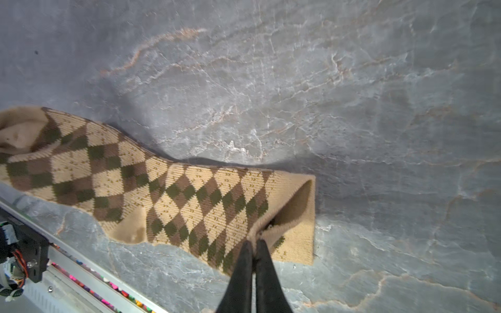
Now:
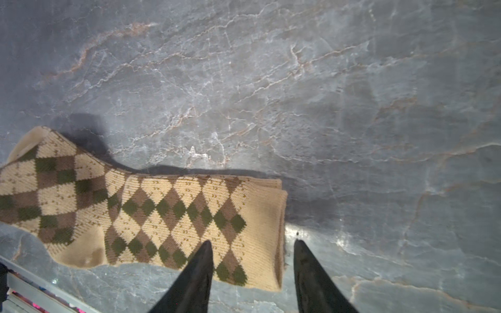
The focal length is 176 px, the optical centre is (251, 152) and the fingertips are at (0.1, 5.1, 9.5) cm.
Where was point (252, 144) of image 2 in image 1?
[289, 141]
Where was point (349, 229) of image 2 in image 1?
[379, 226]
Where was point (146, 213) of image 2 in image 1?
[187, 197]
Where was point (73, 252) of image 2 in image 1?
[122, 229]
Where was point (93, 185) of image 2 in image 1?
[135, 170]
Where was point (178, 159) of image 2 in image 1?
[217, 152]
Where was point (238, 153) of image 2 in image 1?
[275, 149]
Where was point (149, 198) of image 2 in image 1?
[191, 185]
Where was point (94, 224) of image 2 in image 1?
[138, 205]
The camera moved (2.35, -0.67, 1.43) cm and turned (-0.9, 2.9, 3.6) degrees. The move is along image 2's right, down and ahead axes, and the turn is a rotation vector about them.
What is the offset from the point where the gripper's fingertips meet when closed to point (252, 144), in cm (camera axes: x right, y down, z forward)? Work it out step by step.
Same point in image 1: (289, 141)
Lens distortion: small
With the camera's turn undone = (289, 141) rotated by (0.9, -2.9, -3.6) degrees = (279, 136)
Shift in x = 279 - 252 = 27 px
Pixels from centre = 279 - 251 = 28 px
Depth = (focal length * move right - pixels from centre * move ahead) / shift = (176 * 2.35 - 28 * 1.43) / 27 = (413.6 - 40.04) / 27 = 373.56 / 27 = 13.8 cm
Right of the camera = (x - centre x) * depth / focal length = (252 - 251) * 13.8 / 176 = 0.1 cm
Down from the camera = (y - centre y) * depth / focal length = (144 - 152) * 13.8 / 176 = -0.6 cm
Offset = (right, down, depth) - fingertips = (0.1, -0.6, 13.8) - (0.1, 5.1, 9.5) = (0.0, -5.7, 4.3) cm
Would the fingertips close on that exact spot? no
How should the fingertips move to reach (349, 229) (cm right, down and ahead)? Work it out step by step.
Same point in image 1: (379, 226)
Lens distortion: small
With the camera's turn undone = (379, 226) rotated by (0.9, -2.9, -3.6) degrees = (369, 213)
Shift in x = 369 - 349 = 20 px
Pixels from centre = 369 - 251 = 118 px
Depth = (focal length * move right - pixels from centre * move ahead) / shift = (176 * 2.35 - 118 * 1.43) / 20 = (413.6 - 168.74) / 20 = 244.86 / 20 = 12.2 cm
Right of the camera ~ 6.8 cm
Down from the camera ~ 5.0 cm
Offset = (right, down, depth) - fingertips = (6.8, 5.0, 12.2) - (0.1, 5.1, 9.5) = (6.7, -0.1, 2.7) cm
Would the fingertips close on that exact spot? no
